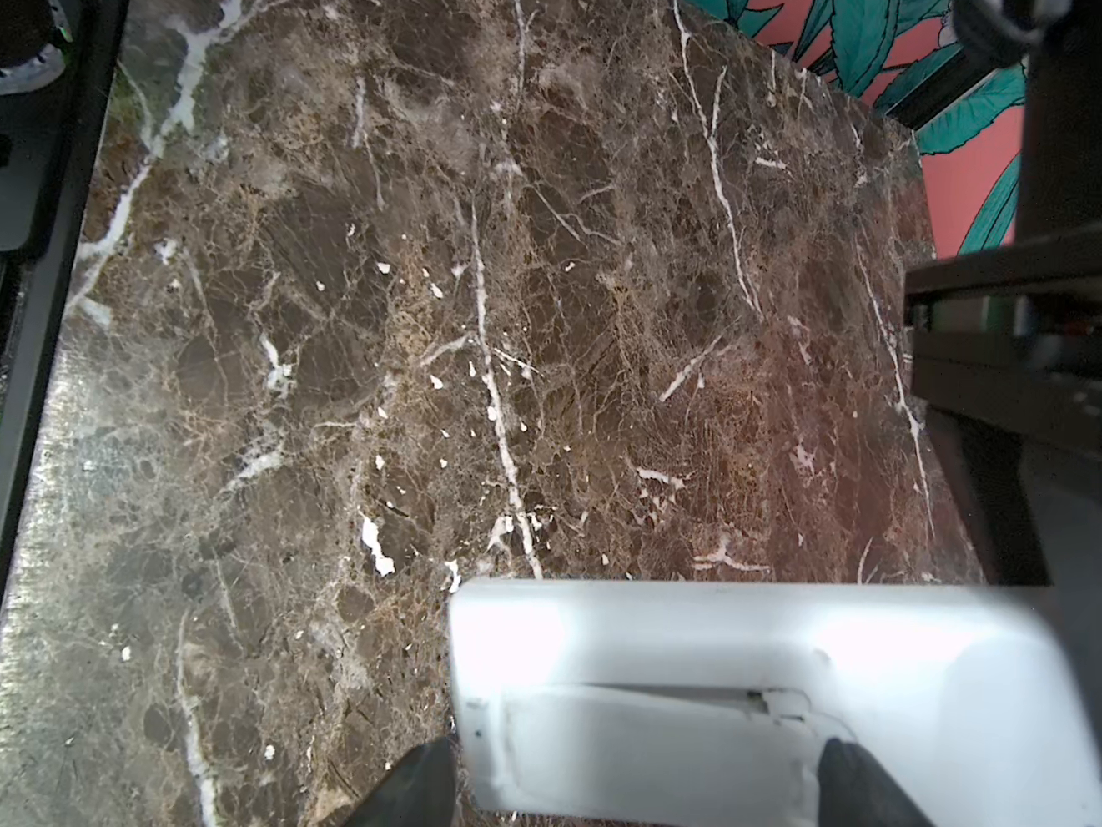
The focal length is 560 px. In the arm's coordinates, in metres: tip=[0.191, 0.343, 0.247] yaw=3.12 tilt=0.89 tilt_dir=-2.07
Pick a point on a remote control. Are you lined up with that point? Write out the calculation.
Remote control: at (701, 656)
Going straight down, the gripper lands at: (573, 755)
Error right in the image ≈ 0.017 m
Error up in the image ≈ 0.017 m
Image right, in the arm's axes = (cos(yaw), sin(yaw)) = (cos(3.12), sin(3.12)) = (-1.000, 0.022)
Image up, in the arm's axes = (-sin(yaw), cos(yaw)) = (-0.022, -1.000)
Move = error right · image right + error up · image up = 0.017 · (-1.000, 0.022) + 0.017 · (-0.022, -1.000) = (-0.017, -0.017) m
Target = tip + move = (0.191, 0.343) + (-0.017, -0.017) = (0.174, 0.326) m
Length of the move = √((-0.017)² + (-0.017)²) = 0.024 m
Lined up (within 0.02 m)? 0.024 ≥ 0.02, so no
